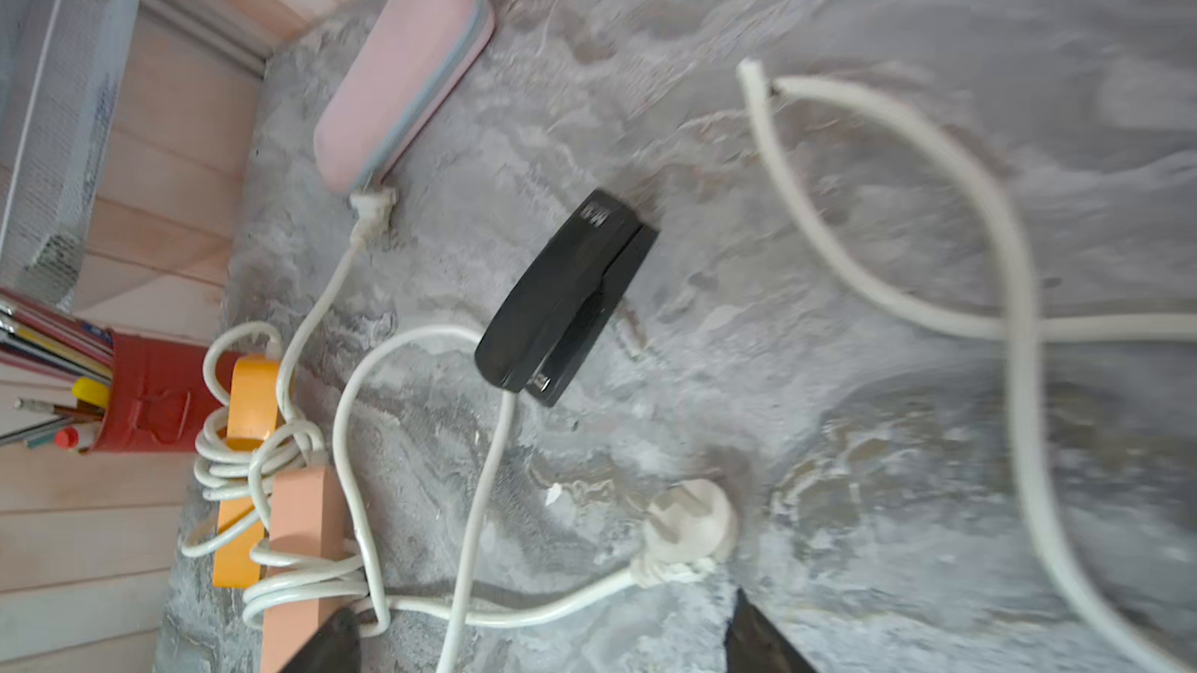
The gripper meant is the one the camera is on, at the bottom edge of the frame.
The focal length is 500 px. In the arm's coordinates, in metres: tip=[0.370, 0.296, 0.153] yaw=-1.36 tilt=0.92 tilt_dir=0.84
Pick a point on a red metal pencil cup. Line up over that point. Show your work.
Red metal pencil cup: pixel (152, 397)
Where the gripper would land: (755, 556)
Offset right in the picture ≈ -0.418 m
Offset up in the picture ≈ 0.082 m
Picture right, in the arm's axes = (cos(yaw), sin(yaw)) = (cos(-1.36), sin(-1.36)) = (0.209, -0.978)
Picture up, in the arm's axes = (-sin(yaw), cos(yaw)) = (0.978, 0.209)
Move = offset right × picture right + offset up × picture up = -0.418 × (0.209, -0.978) + 0.082 × (0.978, 0.209) = (-0.007, 0.426) m
Target = tip + move = (0.370, 0.296) + (-0.007, 0.426) = (0.363, 0.722) m
Length of the move = √((-0.007)² + 0.426²) = 0.426 m
Already lined up (within 0.02 m)? 0.426 ≥ 0.02, so no
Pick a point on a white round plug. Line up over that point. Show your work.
White round plug: pixel (690, 521)
Where the gripper would land: (755, 556)
Offset right in the picture ≈ -0.021 m
Offset up in the picture ≈ 0.013 m
Picture right, in the arm's axes = (cos(yaw), sin(yaw)) = (cos(-1.36), sin(-1.36)) = (0.209, -0.978)
Picture up, in the arm's axes = (-sin(yaw), cos(yaw)) = (0.978, 0.209)
Move = offset right × picture right + offset up × picture up = -0.021 × (0.209, -0.978) + 0.013 × (0.978, 0.209) = (0.008, 0.023) m
Target = tip + move = (0.370, 0.296) + (0.008, 0.023) = (0.378, 0.319) m
Length of the move = √(0.008² + 0.023²) = 0.024 m
Already lined up (within 0.02 m)? 0.024 ≥ 0.02, so no
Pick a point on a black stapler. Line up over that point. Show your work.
Black stapler: pixel (569, 296)
Where the gripper would land: (755, 556)
Offset right in the picture ≈ -0.062 m
Offset up in the picture ≈ 0.103 m
Picture right, in the arm's axes = (cos(yaw), sin(yaw)) = (cos(-1.36), sin(-1.36)) = (0.209, -0.978)
Picture up, in the arm's axes = (-sin(yaw), cos(yaw)) = (0.978, 0.209)
Move = offset right × picture right + offset up × picture up = -0.062 × (0.209, -0.978) + 0.103 × (0.978, 0.209) = (0.088, 0.082) m
Target = tip + move = (0.370, 0.296) + (0.088, 0.082) = (0.458, 0.378) m
Length of the move = √(0.088² + 0.082²) = 0.120 m
Already lined up (within 0.02 m)? 0.120 ≥ 0.02, so no
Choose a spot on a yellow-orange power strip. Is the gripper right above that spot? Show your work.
Yellow-orange power strip: pixel (253, 383)
Where the gripper would land: (755, 556)
Offset right in the picture ≈ -0.309 m
Offset up in the picture ≈ 0.086 m
Picture right, in the arm's axes = (cos(yaw), sin(yaw)) = (cos(-1.36), sin(-1.36)) = (0.209, -0.978)
Picture up, in the arm's axes = (-sin(yaw), cos(yaw)) = (0.978, 0.209)
Move = offset right × picture right + offset up × picture up = -0.309 × (0.209, -0.978) + 0.086 × (0.978, 0.209) = (0.020, 0.320) m
Target = tip + move = (0.370, 0.296) + (0.020, 0.320) = (0.390, 0.616) m
Length of the move = √(0.020² + 0.320²) = 0.321 m
Lined up (within 0.02 m)? 0.321 ≥ 0.02, so no
